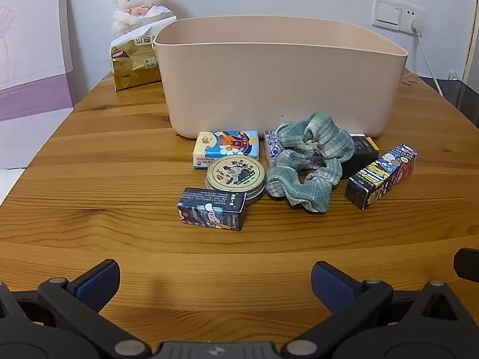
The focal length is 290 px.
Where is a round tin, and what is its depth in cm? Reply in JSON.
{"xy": [235, 174], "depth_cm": 25.6}
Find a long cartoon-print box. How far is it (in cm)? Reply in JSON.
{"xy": [380, 176], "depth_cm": 24.3}
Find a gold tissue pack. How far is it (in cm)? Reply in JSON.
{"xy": [134, 63], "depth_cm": 46.1}
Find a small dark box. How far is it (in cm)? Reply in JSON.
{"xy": [212, 210], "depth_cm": 22.3}
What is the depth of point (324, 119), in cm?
23.3
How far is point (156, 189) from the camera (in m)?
0.278
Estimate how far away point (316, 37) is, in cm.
40.1
